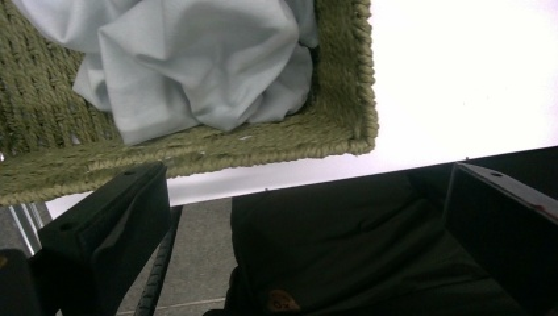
Estimate depth: the soft pale blue cloth at (199, 67).
Answer: 0.152 meters
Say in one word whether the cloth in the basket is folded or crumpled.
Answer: Crumpled
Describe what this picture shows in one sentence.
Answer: A woven basket holding a pale cloth sits on a white surface, with dark gripper fingers in view and dark fabric below the edge.
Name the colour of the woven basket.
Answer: Olive green
Distance of the soft pale blue cloth at (199, 67) relative to the spot at pixel (367, 271)?
Answer: 0.285 meters
